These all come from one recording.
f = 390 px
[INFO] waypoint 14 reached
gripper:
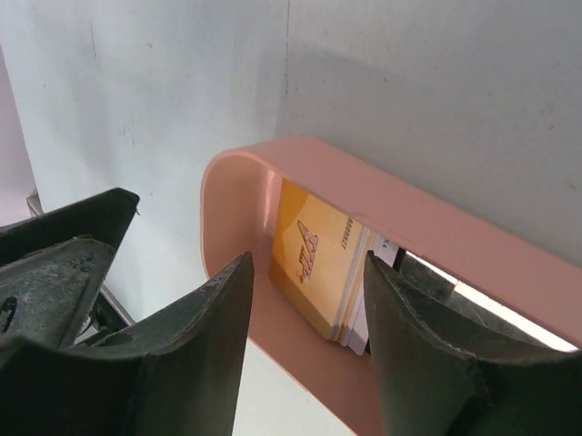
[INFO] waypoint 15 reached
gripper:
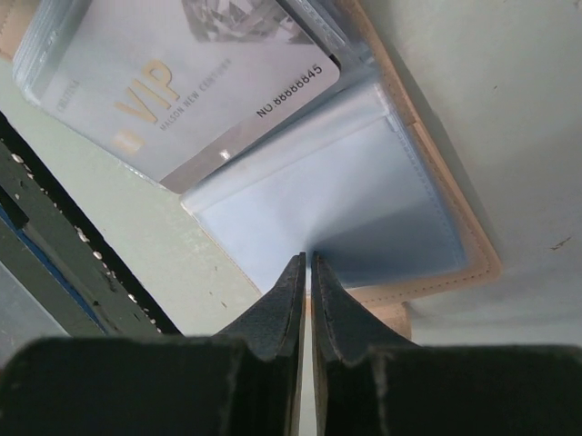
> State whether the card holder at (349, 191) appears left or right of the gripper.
right
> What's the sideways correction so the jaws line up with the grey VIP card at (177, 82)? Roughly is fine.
left 4 centimetres
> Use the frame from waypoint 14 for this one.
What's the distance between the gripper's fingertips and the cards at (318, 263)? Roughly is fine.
4 centimetres
